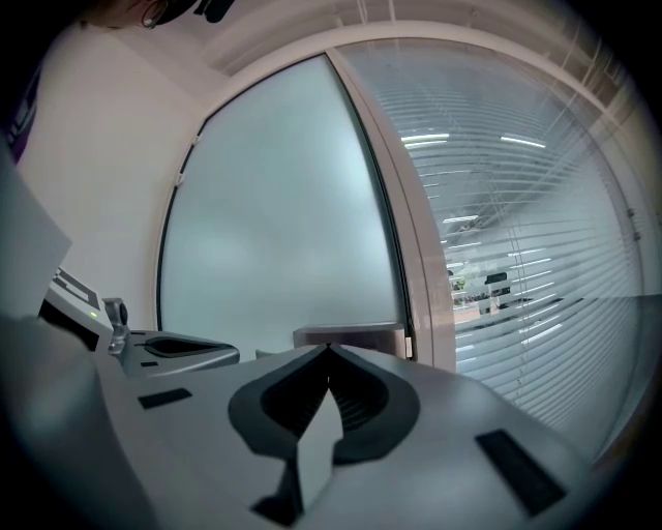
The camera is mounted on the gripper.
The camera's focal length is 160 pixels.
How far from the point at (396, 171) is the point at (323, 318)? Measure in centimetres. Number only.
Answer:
27.5
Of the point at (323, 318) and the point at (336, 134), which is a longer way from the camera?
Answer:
point at (336, 134)
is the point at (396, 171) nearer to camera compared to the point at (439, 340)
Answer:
Nope.
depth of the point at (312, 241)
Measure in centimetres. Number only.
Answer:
27.7
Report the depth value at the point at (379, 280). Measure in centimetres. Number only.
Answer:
23.2
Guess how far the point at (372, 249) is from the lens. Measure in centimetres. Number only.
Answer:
24.2
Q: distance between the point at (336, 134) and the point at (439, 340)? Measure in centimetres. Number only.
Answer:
44.7
